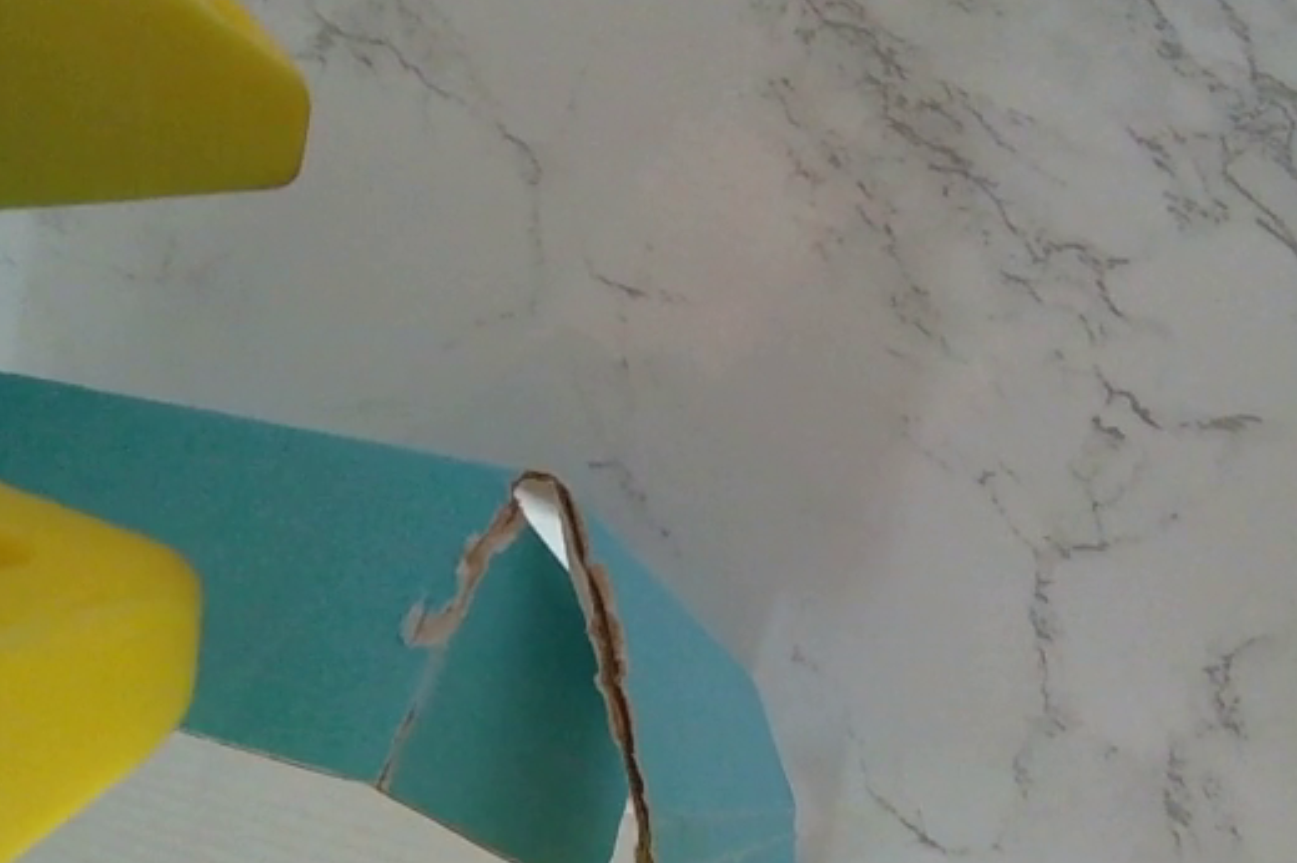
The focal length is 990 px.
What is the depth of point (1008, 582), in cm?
19.2
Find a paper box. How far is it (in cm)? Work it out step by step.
Position in the image: (427, 632)
Edges: (255, 752), (501, 470)
Apparent size = sqrt((501 - 255)^2 + (752 - 470)^2) = 374 px
Actual size: about 2.9 cm
Depth = focal length * actual size / apparent size = 990 * 2.9 / 374 = 7.7 cm
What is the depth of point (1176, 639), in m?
0.184
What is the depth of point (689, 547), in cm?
20.8
